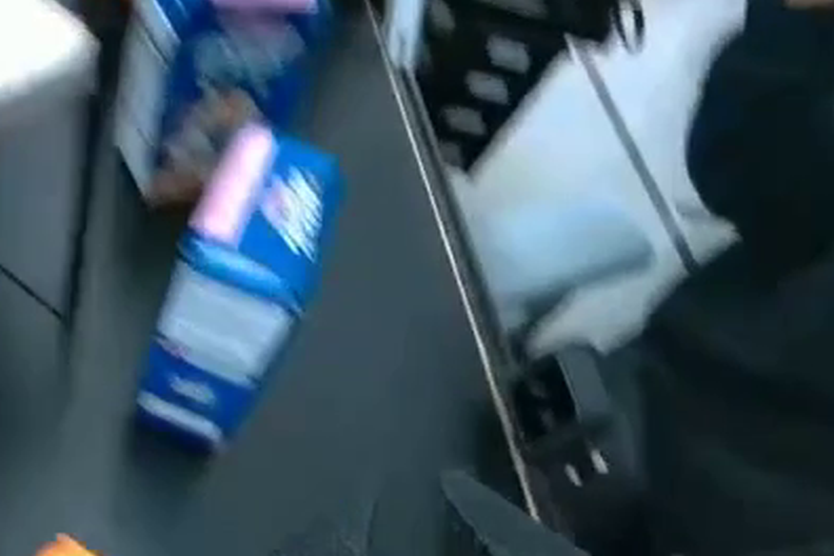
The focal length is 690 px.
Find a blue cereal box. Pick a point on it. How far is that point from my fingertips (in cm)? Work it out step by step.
Where the fingertips would meet: pixel (408, 498), depth ~ 11.0 cm
Blue cereal box: pixel (247, 270), depth ~ 21.0 cm
Ahead = object depth - fingertip depth = 21.0 - 11.0 = 10.0 cm
Right of the fingertips ~ -4.0 cm
Down from the fingertips ~ -5.2 cm
Distance = sqrt(ahead**2 + right**2 + down**2) = sqrt(10.0**2 + (-4.0)**2 + (-5.2)**2) = 12.0 cm
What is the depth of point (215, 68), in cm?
30.6
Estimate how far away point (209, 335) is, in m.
0.236
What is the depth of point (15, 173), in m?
0.339
